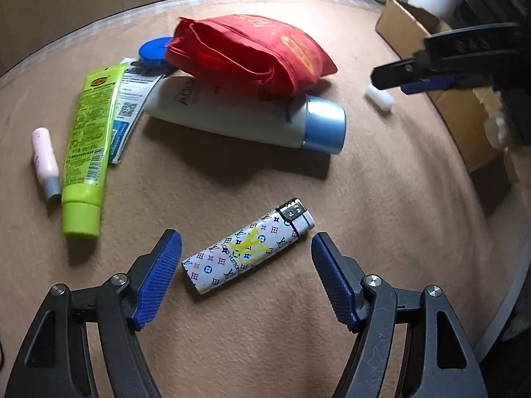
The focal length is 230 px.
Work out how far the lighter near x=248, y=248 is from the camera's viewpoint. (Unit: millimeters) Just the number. 124
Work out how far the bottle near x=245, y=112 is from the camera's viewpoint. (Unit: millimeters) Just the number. 144
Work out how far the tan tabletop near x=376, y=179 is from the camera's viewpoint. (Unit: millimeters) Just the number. 161
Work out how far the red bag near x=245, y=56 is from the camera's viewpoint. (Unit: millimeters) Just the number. 119
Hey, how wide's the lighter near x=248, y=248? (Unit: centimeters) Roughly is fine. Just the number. 2
